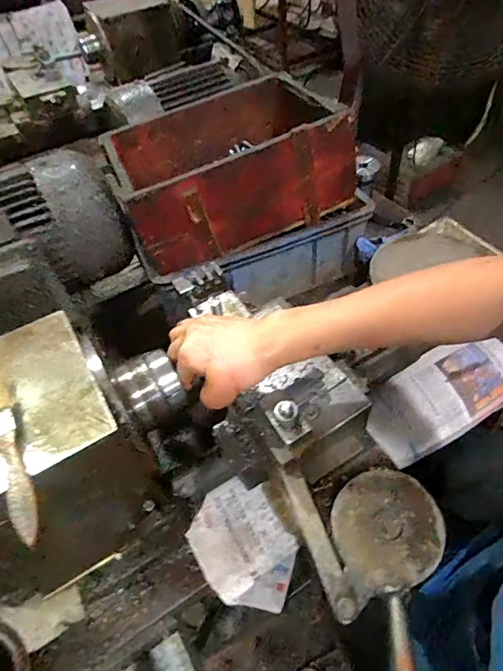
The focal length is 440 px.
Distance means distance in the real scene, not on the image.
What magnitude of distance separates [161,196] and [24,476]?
42.6 cm

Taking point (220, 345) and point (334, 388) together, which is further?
point (334, 388)

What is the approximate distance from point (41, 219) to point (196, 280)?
0.222 meters

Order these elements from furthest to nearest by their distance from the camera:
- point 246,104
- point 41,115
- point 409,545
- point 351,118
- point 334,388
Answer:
point 41,115, point 246,104, point 351,118, point 334,388, point 409,545

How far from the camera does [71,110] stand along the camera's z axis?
1114 millimetres

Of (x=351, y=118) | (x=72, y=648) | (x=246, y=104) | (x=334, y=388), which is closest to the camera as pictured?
(x=334, y=388)

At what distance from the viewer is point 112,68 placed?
1177 mm

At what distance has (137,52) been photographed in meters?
1.120

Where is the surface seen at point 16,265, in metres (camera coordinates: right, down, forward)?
(-0.301, -0.091, 0.582)

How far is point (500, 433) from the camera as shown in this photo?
1349mm

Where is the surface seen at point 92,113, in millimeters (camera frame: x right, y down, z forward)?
(-408, -576, 1157)

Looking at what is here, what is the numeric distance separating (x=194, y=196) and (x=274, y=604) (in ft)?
2.168

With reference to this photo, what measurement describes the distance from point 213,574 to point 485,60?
256.7 centimetres

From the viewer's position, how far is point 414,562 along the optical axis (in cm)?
38.1

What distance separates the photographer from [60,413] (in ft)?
1.186

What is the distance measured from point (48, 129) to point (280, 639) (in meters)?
1.396

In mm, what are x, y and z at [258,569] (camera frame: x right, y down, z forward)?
(10, 303, 569)

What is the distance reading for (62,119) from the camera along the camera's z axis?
1.120 metres

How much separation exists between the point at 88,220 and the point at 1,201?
109 mm

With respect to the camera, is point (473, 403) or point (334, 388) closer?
point (334, 388)

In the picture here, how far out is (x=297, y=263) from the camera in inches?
30.60

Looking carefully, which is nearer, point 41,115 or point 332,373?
point 332,373

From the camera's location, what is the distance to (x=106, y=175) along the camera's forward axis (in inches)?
26.61
